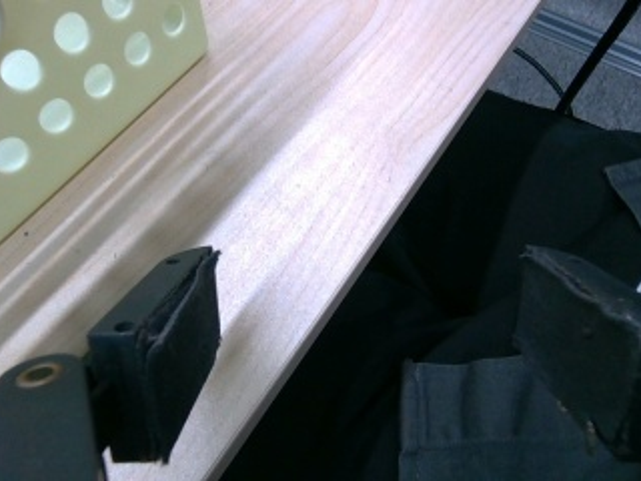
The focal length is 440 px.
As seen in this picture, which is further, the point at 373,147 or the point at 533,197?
the point at 533,197

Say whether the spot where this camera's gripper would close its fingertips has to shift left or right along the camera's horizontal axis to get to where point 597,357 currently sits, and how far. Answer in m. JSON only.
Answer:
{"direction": "right", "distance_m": 0.033}

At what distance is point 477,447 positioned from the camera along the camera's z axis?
0.625 feet

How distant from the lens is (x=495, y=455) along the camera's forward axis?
18.7 centimetres

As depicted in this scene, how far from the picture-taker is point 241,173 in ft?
0.442

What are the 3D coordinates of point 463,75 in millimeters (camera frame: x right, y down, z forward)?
(51, -59, 154)

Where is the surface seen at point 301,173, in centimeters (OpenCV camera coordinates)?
(-0.6, -2.1, 13.5)

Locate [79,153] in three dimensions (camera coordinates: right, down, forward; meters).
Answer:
(-0.071, -0.026, 0.129)

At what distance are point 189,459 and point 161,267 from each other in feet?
0.160

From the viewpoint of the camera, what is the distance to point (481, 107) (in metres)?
0.299

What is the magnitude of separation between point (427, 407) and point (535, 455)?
49 millimetres

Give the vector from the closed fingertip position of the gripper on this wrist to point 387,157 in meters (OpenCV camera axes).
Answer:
(0.009, -0.034, 0.025)

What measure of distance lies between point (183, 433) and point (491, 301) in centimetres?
20.9

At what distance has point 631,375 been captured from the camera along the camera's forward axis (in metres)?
0.063

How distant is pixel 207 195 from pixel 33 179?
1.81 inches

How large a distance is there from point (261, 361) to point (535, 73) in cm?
125.4

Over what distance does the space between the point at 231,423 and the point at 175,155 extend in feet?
0.267

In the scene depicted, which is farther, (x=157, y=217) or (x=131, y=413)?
(x=157, y=217)

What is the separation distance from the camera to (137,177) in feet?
0.437

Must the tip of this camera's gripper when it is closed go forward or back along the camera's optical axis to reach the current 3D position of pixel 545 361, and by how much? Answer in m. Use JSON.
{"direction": "back", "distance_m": 0.026}

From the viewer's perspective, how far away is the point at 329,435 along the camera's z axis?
207 millimetres

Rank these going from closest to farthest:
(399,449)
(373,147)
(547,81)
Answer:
(373,147)
(399,449)
(547,81)

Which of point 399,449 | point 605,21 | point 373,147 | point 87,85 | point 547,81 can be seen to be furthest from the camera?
point 605,21

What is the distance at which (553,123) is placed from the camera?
0.287 meters

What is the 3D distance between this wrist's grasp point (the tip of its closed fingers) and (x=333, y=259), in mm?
14

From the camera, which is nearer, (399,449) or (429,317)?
(399,449)

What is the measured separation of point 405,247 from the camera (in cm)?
28.3
